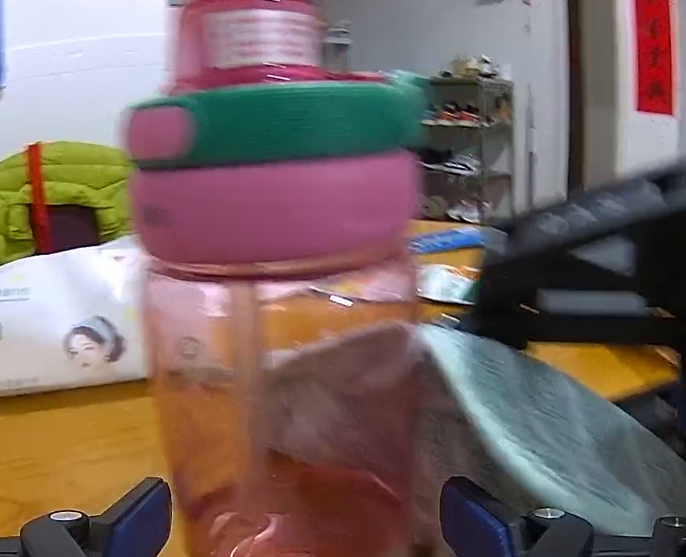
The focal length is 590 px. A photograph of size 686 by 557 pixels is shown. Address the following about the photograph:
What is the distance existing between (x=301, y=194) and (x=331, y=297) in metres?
0.022

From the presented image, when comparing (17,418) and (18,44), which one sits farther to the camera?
(18,44)

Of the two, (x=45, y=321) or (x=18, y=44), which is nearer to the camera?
(x=45, y=321)

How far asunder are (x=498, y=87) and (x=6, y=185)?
239.5 centimetres

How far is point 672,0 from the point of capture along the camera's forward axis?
218.6cm

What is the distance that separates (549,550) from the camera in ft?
0.273

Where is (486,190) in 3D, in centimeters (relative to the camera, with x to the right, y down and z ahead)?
(77.3, -48.4, 309.5)

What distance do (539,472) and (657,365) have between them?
302 mm

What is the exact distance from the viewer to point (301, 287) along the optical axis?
0.367 feet

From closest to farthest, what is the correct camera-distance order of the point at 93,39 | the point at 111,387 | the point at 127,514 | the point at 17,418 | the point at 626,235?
the point at 127,514
the point at 626,235
the point at 17,418
the point at 111,387
the point at 93,39

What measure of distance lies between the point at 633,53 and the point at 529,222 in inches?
111.67

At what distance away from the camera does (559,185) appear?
2.869 metres

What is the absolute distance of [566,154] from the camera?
2808 millimetres

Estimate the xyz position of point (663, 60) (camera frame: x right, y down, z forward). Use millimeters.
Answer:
(1483, -1052, 2312)

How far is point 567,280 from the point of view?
0.144 metres

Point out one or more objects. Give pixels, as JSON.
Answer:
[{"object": "bottle", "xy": [279, 376]}]

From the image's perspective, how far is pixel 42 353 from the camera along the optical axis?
0.332 metres

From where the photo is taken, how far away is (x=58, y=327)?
1.109 feet
